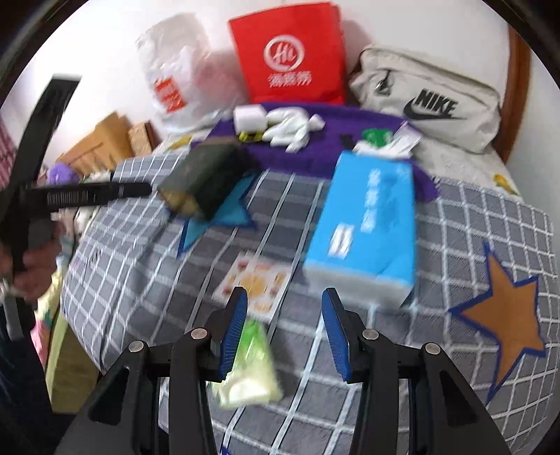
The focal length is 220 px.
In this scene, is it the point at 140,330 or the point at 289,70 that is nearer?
the point at 140,330

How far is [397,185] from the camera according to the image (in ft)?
0.613

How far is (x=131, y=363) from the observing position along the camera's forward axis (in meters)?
0.051

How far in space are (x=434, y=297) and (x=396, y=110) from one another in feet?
1.167

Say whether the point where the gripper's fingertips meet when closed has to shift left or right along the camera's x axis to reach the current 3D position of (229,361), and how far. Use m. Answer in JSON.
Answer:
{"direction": "left", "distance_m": 0.022}

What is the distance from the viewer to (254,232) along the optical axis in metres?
0.256

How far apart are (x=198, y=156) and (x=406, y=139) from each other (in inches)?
11.89

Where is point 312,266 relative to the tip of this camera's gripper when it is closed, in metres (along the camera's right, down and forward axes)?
(0.020, -0.015, 0.032)

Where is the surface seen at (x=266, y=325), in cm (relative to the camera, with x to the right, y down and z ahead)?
(-1.7, 8.1, 18.9)

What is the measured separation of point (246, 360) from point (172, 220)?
238 mm

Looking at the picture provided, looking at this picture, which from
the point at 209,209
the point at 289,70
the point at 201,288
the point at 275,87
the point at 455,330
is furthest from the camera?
the point at 275,87

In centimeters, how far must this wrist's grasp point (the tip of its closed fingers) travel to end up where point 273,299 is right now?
7.0

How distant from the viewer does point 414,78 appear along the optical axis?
0.272m

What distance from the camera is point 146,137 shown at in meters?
0.706

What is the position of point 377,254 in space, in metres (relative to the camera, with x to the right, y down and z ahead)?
(0.069, 0.013, 0.151)

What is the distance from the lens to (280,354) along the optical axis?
0.564 ft

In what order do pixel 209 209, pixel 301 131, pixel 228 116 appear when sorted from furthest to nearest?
pixel 228 116, pixel 301 131, pixel 209 209

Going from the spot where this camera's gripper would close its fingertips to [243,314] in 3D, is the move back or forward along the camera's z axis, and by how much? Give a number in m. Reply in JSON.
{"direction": "back", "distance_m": 0.029}

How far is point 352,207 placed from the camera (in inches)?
7.12

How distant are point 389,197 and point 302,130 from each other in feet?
0.703

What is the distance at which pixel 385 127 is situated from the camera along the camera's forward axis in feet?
1.114

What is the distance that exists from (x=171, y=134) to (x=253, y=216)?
0.476 m

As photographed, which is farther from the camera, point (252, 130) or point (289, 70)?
point (289, 70)

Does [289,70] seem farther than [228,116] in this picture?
No

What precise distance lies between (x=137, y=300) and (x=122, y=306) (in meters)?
0.030

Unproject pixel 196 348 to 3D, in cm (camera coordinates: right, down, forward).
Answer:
(-3.1, 3.9, 6.5)

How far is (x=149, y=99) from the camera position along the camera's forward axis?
595 millimetres
